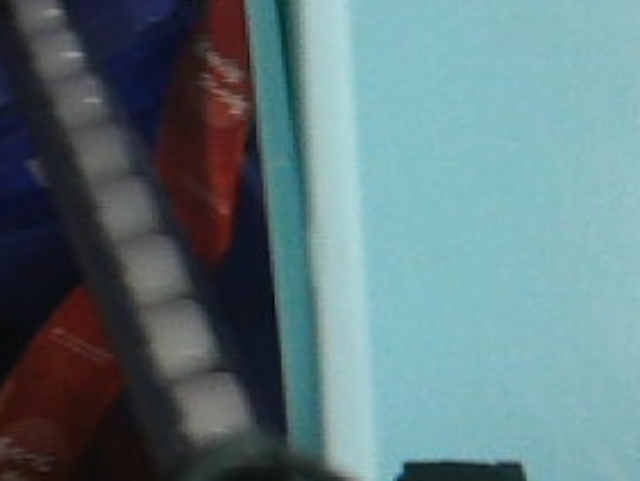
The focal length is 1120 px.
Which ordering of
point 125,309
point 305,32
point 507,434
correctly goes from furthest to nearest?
point 125,309 > point 507,434 > point 305,32

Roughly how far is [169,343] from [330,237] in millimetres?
308

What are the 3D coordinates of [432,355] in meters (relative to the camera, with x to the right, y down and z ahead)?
(0.019, 0.020, 0.192)

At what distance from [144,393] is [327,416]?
11.76 inches

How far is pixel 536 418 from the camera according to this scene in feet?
0.623

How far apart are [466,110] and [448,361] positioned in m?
0.043

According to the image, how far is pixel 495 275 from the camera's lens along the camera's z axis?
0.191 metres

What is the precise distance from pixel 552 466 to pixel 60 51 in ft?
1.393

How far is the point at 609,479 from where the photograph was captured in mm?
191

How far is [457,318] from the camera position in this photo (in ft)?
0.628

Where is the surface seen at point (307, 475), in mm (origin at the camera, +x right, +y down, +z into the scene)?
(-1, 24, 117)

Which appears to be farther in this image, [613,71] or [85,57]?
[85,57]

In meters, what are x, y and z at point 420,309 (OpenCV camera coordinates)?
(0.017, 0.012, 0.192)

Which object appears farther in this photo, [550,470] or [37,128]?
[37,128]

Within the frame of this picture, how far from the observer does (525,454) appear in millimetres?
190

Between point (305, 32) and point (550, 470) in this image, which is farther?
point (550, 470)

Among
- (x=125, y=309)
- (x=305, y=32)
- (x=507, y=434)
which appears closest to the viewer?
(x=305, y=32)

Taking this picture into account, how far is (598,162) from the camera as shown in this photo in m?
0.191

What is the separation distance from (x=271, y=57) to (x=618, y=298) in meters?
0.085

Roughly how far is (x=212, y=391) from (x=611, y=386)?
0.238 m

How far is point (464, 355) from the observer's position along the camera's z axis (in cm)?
19.1

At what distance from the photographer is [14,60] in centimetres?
55.8

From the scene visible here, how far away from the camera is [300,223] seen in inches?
5.09
